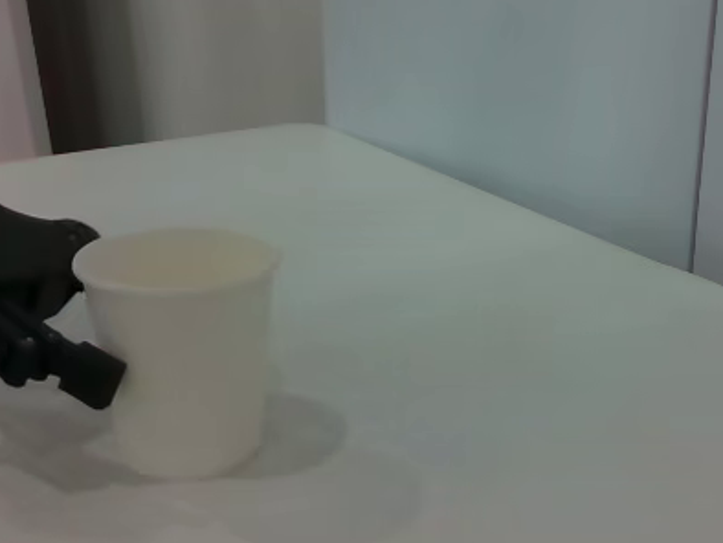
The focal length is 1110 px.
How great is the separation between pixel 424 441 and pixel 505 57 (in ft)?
1.239

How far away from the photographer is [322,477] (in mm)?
431

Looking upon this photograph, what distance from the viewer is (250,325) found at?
0.420 metres

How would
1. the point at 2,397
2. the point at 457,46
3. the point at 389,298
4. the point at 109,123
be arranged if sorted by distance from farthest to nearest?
the point at 109,123
the point at 457,46
the point at 389,298
the point at 2,397

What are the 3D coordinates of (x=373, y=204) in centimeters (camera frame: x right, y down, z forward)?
(0.8, -4.6, 76.4)

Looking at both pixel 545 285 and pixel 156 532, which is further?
pixel 545 285

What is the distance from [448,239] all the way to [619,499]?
11.93 inches

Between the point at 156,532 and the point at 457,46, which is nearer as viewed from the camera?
the point at 156,532

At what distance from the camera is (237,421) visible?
43.4 cm

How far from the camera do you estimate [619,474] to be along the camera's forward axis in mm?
429

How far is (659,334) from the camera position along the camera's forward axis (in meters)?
0.553

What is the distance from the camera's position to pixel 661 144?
0.652m

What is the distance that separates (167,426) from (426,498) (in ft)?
0.327

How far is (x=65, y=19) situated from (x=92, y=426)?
60.52 inches

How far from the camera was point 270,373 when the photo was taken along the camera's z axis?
1.690 ft

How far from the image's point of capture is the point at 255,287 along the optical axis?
413 mm

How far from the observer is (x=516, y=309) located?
0.586 meters

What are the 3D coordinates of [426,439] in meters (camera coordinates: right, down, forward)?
(0.027, 0.069, 0.458)

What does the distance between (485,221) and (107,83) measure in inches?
46.71

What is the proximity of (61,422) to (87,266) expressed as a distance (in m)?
0.086

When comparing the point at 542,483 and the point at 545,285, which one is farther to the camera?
the point at 545,285

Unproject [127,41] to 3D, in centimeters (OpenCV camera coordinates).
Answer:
(-34.3, -34.0, 167.8)

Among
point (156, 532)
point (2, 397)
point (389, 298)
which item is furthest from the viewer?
point (389, 298)
